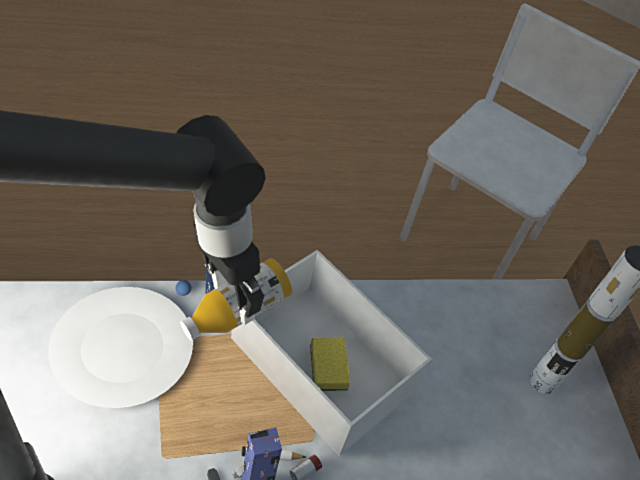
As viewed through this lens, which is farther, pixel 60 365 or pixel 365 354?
pixel 365 354

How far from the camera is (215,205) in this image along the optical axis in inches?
30.61

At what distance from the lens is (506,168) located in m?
2.386

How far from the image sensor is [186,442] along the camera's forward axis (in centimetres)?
121.0

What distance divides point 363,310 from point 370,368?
114 millimetres

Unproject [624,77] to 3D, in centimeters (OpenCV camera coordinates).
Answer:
(94.9, -50.7, 222.8)

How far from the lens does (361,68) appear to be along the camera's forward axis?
338.8 cm

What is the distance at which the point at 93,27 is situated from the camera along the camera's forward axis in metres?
3.292

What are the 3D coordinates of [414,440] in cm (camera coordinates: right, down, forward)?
(16.9, 35.8, 127.5)

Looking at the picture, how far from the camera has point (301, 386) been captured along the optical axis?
1.214 meters

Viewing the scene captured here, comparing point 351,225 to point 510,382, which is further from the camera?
point 351,225

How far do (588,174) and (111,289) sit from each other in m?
2.402

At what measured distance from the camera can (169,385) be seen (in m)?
1.256

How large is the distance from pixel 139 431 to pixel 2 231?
61.03 inches

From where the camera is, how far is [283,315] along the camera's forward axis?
4.586 feet

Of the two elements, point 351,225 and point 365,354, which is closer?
point 365,354

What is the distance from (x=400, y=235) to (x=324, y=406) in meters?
1.596

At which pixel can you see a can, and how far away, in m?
(582,333), 1.212 m
